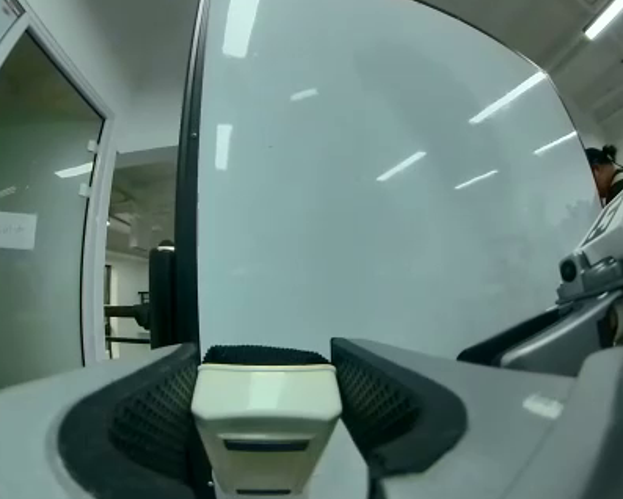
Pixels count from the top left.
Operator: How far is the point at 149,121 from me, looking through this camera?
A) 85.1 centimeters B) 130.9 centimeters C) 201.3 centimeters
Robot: B)
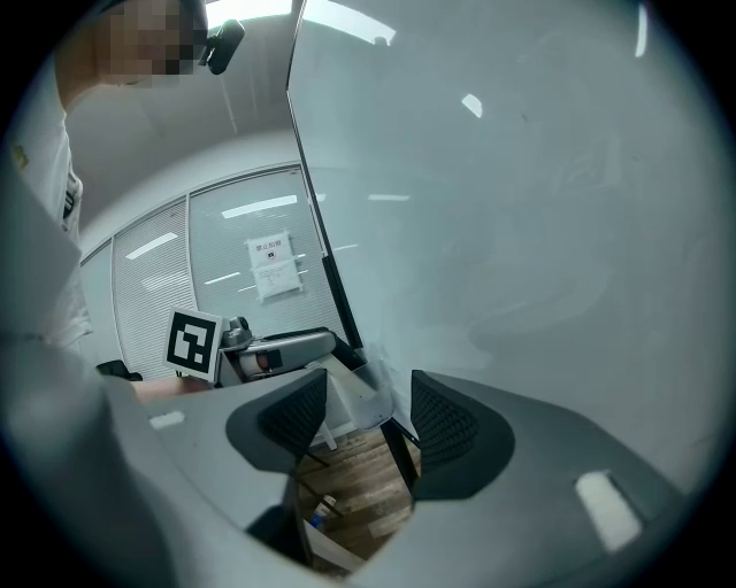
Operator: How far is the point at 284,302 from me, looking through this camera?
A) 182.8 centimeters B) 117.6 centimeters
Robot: B)
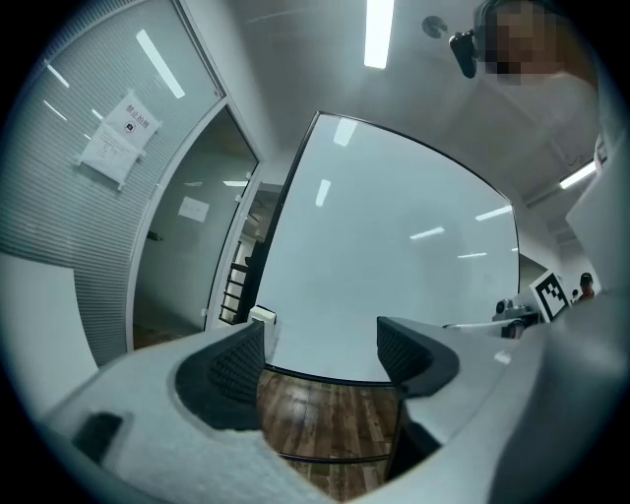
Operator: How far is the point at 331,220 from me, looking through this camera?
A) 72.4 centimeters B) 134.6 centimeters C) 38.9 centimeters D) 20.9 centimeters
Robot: C)
